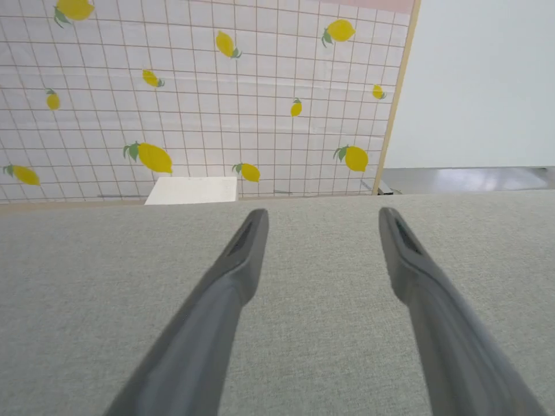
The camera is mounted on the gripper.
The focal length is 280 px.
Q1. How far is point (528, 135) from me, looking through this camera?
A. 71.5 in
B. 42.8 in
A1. B

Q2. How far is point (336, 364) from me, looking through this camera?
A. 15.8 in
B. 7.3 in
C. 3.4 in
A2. B

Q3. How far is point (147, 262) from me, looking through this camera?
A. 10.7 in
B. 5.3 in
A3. A

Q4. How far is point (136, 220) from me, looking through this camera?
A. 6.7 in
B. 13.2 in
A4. B

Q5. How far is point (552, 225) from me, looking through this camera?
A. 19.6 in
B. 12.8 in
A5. B

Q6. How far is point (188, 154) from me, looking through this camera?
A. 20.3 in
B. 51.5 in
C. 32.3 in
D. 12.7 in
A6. C

